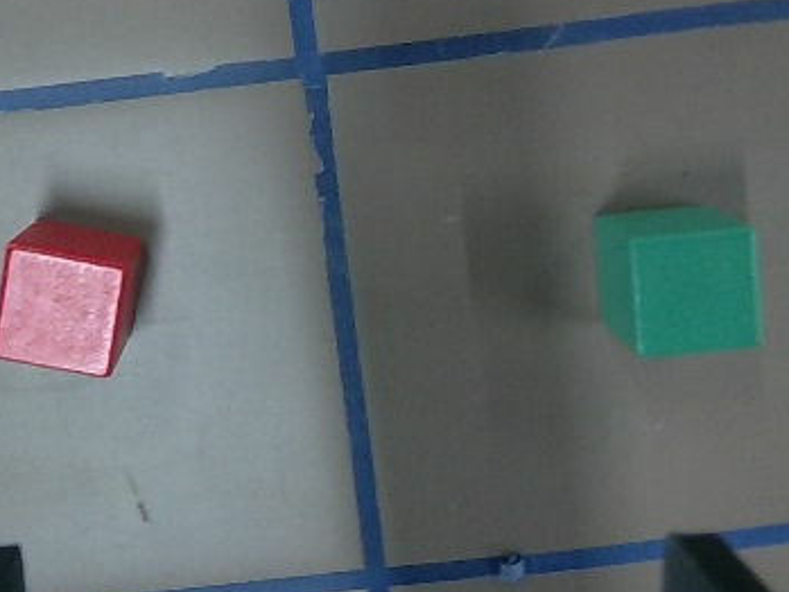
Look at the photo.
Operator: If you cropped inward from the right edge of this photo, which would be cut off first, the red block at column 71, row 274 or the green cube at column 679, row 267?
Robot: the green cube
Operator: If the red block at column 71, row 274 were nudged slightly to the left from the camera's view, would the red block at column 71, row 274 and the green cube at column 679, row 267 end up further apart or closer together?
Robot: further apart
